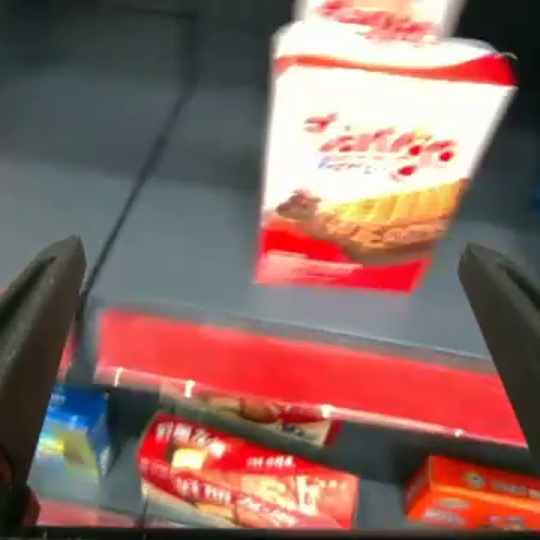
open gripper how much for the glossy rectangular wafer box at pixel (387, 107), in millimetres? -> 105mm
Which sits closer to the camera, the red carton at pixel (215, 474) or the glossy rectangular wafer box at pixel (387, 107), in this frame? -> the glossy rectangular wafer box
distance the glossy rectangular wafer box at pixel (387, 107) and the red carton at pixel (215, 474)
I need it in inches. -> 17.1in
